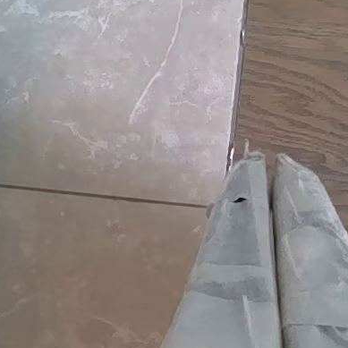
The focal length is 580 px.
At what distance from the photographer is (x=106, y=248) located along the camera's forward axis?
1.931 ft

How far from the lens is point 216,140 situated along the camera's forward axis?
1.932 feet

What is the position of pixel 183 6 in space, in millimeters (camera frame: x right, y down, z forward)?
(12, -171, 599)

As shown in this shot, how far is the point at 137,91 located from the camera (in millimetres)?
597

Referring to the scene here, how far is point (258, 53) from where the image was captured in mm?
590

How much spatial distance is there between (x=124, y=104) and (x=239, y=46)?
0.131 meters

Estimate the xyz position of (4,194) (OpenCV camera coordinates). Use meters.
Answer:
(-0.171, 0.022, 0.599)

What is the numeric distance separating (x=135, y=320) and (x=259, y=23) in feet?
1.075

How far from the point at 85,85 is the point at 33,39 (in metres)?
0.072

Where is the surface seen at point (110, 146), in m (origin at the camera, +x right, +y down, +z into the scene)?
(-0.063, -0.028, 0.595)

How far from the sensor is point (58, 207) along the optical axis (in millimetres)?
595

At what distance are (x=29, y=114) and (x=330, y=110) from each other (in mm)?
307

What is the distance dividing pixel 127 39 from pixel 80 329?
0.984 feet

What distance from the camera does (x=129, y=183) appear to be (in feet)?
1.941

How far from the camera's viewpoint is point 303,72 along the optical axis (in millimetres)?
586

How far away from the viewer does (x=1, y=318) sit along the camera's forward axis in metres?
0.591

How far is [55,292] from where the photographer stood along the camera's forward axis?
0.588 meters

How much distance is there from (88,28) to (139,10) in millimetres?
55
